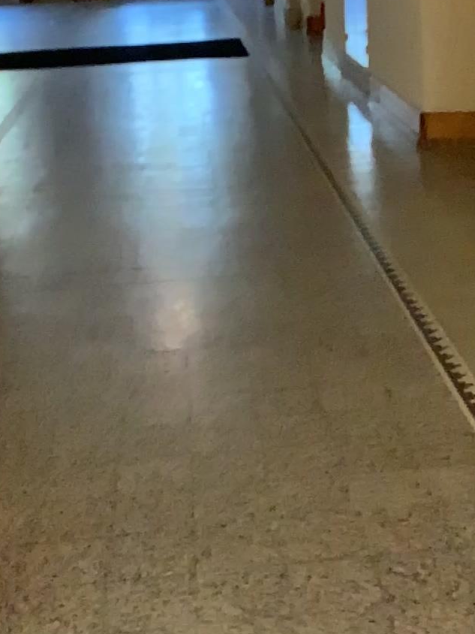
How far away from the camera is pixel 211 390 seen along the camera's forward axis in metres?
3.77

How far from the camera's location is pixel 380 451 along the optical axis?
3.28 metres

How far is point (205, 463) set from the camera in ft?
10.8

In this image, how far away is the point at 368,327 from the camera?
4.18 m

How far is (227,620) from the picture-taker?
2598 millimetres

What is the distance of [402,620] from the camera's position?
2.55 meters

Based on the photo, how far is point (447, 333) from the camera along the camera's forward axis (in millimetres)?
4078

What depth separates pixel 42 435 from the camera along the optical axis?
3530 millimetres
